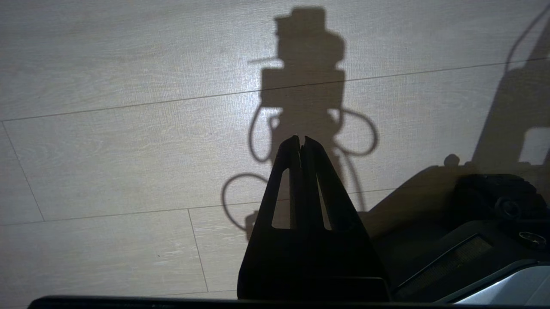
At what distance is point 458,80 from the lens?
1.430 feet

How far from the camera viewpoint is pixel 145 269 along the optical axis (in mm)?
560

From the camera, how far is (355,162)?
1.582 ft

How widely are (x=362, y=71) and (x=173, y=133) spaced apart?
0.323 meters

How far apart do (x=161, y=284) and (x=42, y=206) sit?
0.887ft

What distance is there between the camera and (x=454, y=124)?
0.458m

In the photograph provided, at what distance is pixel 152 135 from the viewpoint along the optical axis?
47.3cm

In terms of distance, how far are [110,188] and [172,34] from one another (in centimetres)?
29.6

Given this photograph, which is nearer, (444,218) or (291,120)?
(291,120)

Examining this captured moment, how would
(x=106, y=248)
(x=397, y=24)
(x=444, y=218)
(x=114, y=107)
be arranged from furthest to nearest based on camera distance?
1. (x=106, y=248)
2. (x=444, y=218)
3. (x=114, y=107)
4. (x=397, y=24)

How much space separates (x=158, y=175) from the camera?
49.6 cm

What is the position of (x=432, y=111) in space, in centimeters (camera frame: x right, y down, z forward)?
(25.7, -7.8, 45.2)

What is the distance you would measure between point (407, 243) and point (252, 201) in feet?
0.918

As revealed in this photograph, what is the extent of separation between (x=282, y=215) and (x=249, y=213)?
6.1cm

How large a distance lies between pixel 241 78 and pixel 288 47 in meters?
0.087

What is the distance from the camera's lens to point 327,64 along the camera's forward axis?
0.433 meters

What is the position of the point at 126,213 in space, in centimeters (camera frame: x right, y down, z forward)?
(-27.9, 10.3, 52.2)

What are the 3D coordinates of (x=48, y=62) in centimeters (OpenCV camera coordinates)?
(-36.1, -15.4, 44.0)

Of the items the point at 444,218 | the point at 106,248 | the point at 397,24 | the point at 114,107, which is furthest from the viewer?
the point at 106,248

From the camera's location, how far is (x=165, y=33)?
42.2 centimetres

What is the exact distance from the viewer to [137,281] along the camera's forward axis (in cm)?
57.0

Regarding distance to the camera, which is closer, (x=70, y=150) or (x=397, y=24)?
(x=397, y=24)
